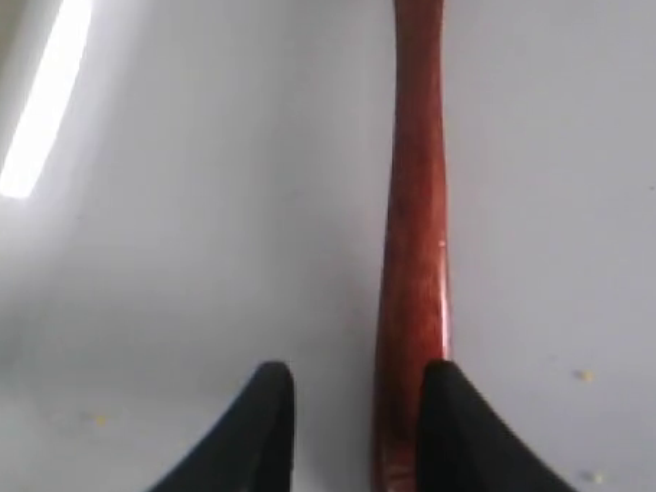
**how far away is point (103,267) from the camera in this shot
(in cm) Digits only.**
15.1

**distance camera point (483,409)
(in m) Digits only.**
0.099

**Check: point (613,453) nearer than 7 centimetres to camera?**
No

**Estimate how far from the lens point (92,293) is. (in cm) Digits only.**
15.1

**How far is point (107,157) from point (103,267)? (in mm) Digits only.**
23

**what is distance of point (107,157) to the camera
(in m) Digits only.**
0.151

